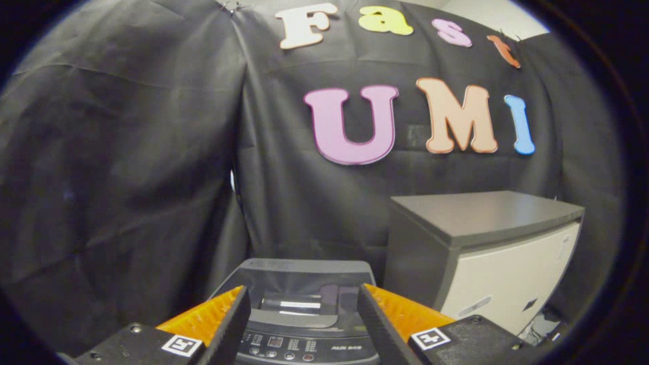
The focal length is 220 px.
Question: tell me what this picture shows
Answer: a gripper with orange and black fingers is in front of a dark grey machine that looks like a small top-loading washer, with a grey-topped white cabinet to the right and colourful letters on a black curtain behind.

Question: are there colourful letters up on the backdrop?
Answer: yes, there are several colourful letters on it.

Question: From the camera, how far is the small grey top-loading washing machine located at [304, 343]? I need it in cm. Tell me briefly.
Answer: About 26.8 centimetres.

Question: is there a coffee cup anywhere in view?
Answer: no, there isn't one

